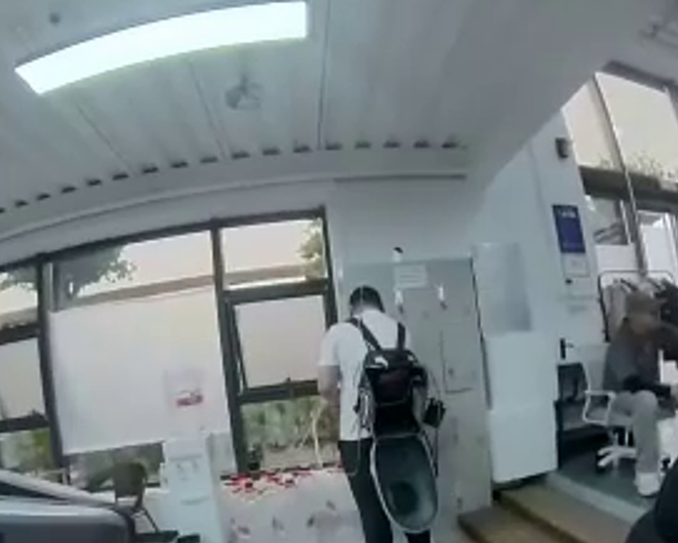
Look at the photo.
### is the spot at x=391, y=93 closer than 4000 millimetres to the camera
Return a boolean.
true

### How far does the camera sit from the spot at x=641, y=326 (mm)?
About 2067 millimetres.

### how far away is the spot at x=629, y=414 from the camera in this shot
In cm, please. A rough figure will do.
Close to 190 centimetres.

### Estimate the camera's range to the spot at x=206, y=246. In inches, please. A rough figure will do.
132 inches from the camera.

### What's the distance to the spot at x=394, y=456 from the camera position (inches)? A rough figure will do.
Close to 63 inches.

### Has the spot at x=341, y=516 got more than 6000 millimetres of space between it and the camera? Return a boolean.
false

